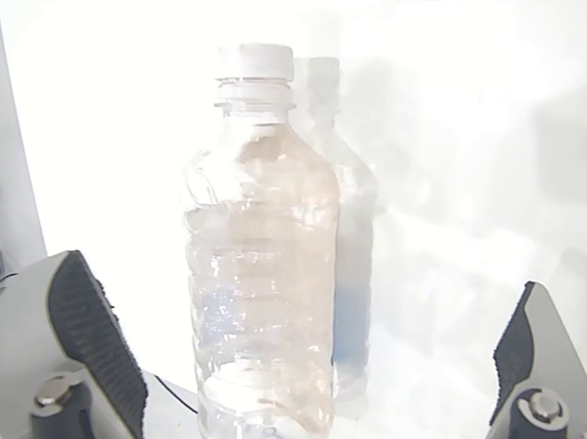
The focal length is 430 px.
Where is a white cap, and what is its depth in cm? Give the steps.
Pixel: (248, 60)
Edge pixels: (220, 61), (292, 63)
Size in the image = sqrt((292 - 220)**2 + (63 - 61)**2) = 72 px
Physical size ~ 2.6 cm
Distance from the camera = focal length * physical size / size in the image = 430 * 2.6 / 72 = 15.5 cm
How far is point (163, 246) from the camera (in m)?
0.263
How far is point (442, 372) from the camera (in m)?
0.195
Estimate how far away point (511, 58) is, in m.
0.143
